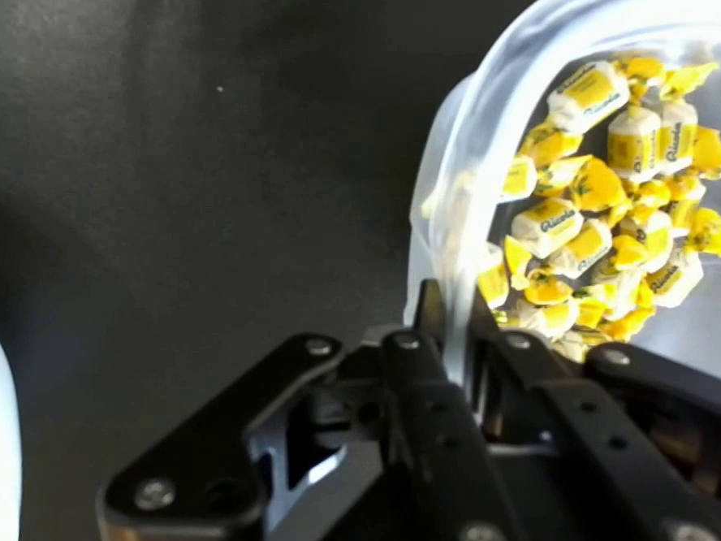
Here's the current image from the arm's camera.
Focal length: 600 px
<question>In this picture, how far from the camera is the translucent bowl @ x=498, y=111?
[a] 231mm
[b] 153mm
[c] 529mm
[d] 350mm</question>
<answer>b</answer>
<question>What's the distance to pixel x=533, y=257 from the camera position?
[a] 449mm
[b] 221mm
[c] 913mm</question>
<answer>b</answer>
<question>distance from camera to the sweets @ x=597, y=188?
[a] 480mm
[b] 218mm</question>
<answer>b</answer>
<question>Let me check the distance from the sweets @ x=597, y=188 to pixel x=533, y=257.
[a] 5mm
[b] 9mm
[c] 34mm
[d] 18mm</question>
<answer>c</answer>
<question>Depth to pixel x=43, y=400, please.
[a] 482mm
[b] 240mm
[c] 60mm
[d] 120mm</question>
<answer>b</answer>
<question>Along the viewing direction, how far away is pixel x=679, y=103?
[a] 83mm
[b] 132mm
[c] 211mm
[d] 52mm</question>
<answer>c</answer>
<question>For this image, determine the depth of pixel x=621, y=312.
[a] 665mm
[b] 389mm
[c] 1136mm
[d] 228mm</question>
<answer>d</answer>
<question>Checking: how far is pixel x=528, y=213 from my camera right now?
[a] 312mm
[b] 221mm</question>
<answer>b</answer>
